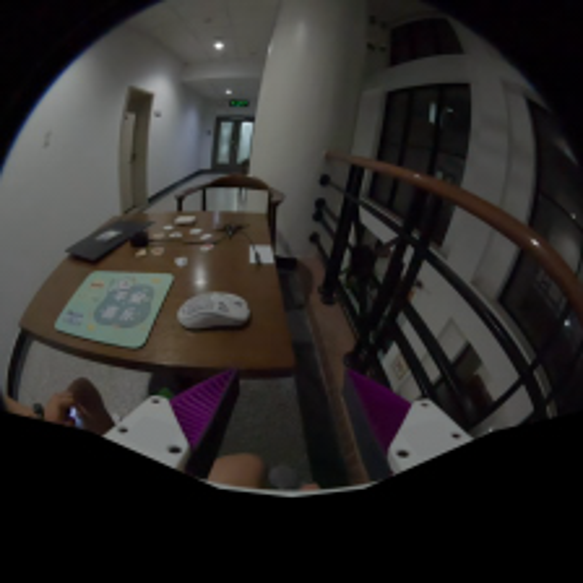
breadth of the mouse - 6.2 centimetres
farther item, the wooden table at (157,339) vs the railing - the railing
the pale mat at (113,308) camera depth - 33.9 centimetres
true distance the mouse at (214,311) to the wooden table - 10.9 centimetres
